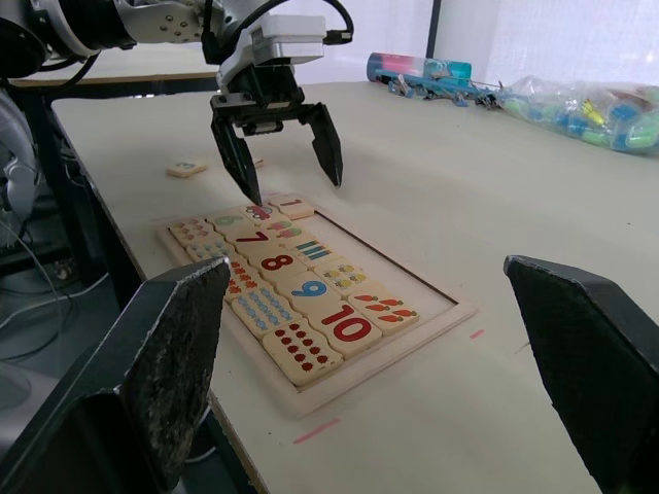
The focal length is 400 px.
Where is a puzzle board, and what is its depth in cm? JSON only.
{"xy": [314, 293], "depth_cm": 24.5}
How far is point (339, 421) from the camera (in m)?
0.177
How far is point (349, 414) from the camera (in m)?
0.181
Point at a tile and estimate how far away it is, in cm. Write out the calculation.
Position in the image: (301, 350)
Opposite edges: (280, 368), (322, 334)
Span in pixels = sqrt((322 - 280)^2 + (368 - 334)^2) = 54 px
True span: about 2.9 cm
Depth = focal length * true span / span in pixels = 400 * 2.9 / 54 = 21.5 cm
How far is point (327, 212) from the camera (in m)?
0.350
